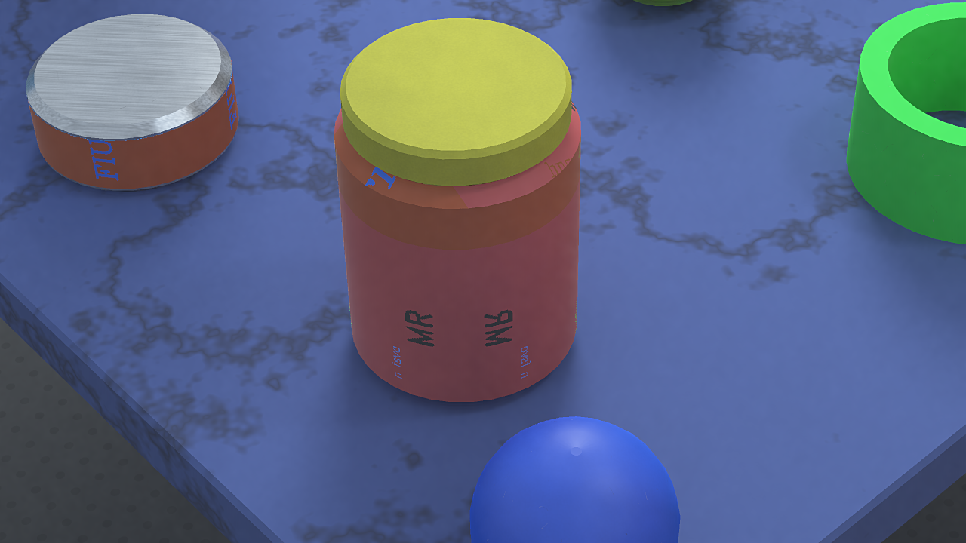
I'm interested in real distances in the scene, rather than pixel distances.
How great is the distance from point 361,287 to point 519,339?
0.06 m

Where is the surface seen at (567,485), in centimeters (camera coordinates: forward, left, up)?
(56.3, -2.6, -6.5)

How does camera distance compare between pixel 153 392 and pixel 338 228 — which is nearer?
pixel 153 392

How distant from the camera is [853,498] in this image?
0.64m

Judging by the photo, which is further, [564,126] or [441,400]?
[441,400]

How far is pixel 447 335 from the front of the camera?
64.7 centimetres

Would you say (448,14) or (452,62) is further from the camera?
(448,14)

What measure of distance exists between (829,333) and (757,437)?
0.201 ft

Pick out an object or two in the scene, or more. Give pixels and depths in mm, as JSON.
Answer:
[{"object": "jar", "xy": [459, 207], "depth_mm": 608}]

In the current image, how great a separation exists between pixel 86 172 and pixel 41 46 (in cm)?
11.2

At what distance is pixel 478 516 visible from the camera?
0.58m

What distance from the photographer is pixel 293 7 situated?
865 millimetres

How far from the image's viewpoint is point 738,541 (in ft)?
2.06

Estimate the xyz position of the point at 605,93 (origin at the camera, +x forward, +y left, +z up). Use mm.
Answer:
(812, -53, 78)

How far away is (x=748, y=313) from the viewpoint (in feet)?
2.33

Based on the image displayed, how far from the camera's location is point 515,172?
60.9 cm

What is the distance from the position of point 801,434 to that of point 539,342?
0.323 feet

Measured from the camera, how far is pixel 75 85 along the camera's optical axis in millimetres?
765
